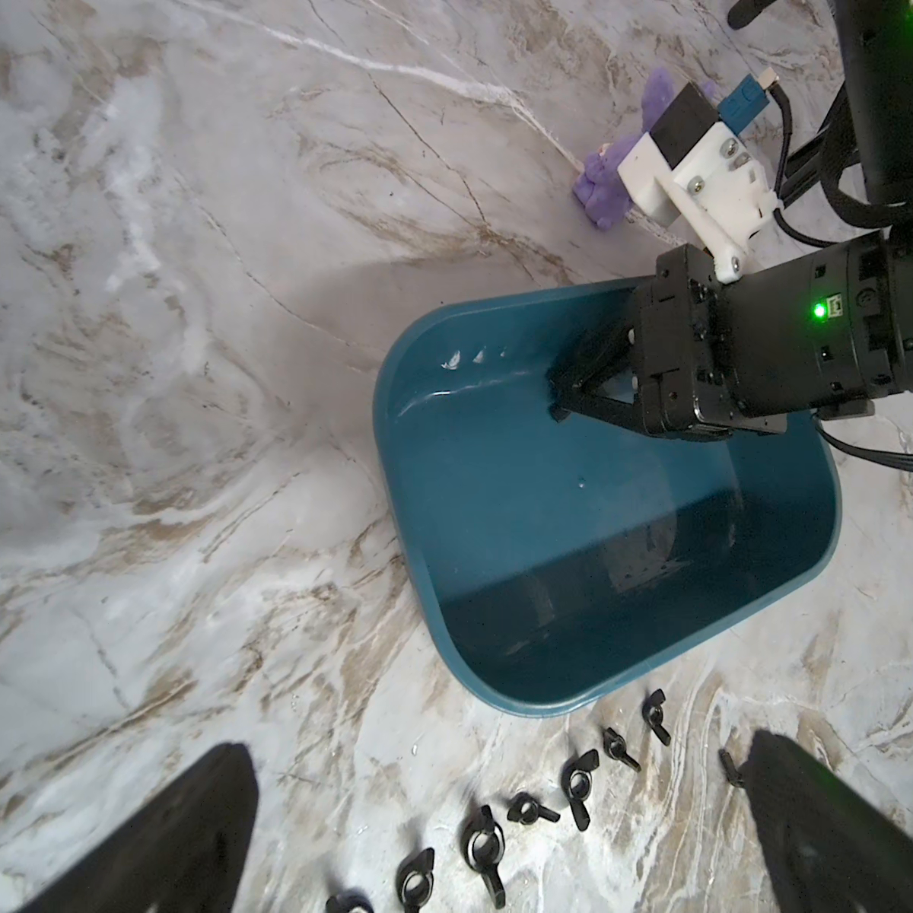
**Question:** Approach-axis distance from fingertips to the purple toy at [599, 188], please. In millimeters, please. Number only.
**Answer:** 297

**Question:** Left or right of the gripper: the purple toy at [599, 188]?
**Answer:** right

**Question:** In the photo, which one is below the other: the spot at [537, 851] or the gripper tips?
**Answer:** the spot at [537, 851]

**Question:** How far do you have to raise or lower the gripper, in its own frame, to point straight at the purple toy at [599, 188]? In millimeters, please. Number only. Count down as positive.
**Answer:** -94

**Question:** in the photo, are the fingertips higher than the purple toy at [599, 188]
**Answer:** no

